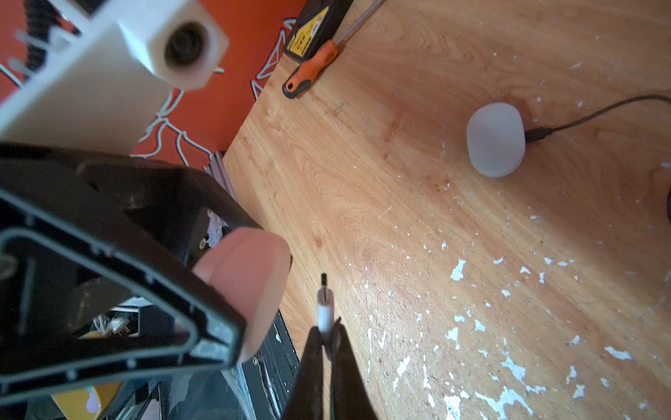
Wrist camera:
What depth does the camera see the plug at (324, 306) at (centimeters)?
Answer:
approx. 9.3 cm
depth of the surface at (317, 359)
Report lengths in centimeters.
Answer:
approx. 7.6 cm
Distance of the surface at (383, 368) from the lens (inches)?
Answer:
approx. 9.8 in
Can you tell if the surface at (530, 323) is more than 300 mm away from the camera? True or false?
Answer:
false
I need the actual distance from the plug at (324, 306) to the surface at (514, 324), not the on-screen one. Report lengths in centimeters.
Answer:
approx. 19.0 cm
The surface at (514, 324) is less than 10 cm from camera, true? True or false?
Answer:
false
